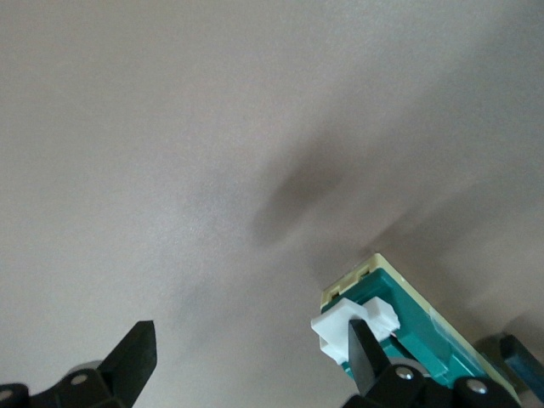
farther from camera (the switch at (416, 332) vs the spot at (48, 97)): spot at (48, 97)
